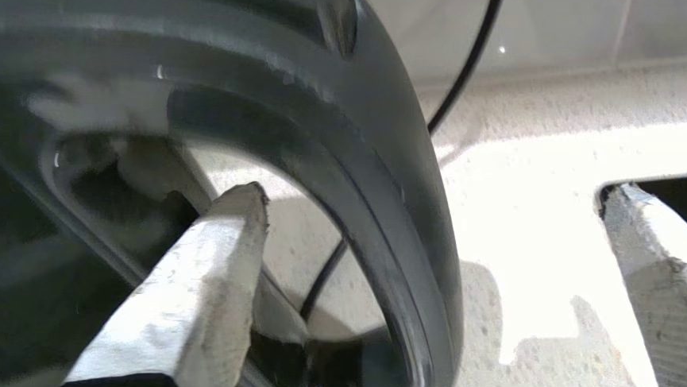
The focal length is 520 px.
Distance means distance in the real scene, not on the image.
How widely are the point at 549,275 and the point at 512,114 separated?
0.396 feet

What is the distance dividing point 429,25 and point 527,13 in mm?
60

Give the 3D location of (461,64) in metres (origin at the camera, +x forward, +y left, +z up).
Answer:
(0.340, -0.078, 0.084)

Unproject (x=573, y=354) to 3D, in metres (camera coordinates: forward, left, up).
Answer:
(0.257, -0.122, -0.085)

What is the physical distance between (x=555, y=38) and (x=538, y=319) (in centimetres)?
17.7

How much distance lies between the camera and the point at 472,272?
300 millimetres

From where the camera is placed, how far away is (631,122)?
34.2 centimetres

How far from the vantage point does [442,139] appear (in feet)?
1.191

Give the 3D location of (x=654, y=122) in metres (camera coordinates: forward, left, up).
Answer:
(0.339, -0.214, 0.049)

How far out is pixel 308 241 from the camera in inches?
13.15

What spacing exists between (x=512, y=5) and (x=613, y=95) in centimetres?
10.0

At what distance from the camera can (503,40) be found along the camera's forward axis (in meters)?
0.326

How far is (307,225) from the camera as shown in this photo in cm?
34.2

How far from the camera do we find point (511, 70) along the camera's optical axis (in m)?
0.341

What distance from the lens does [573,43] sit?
0.324m

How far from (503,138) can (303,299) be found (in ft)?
0.579

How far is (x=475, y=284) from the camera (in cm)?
29.5

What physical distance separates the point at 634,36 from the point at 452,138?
131 mm
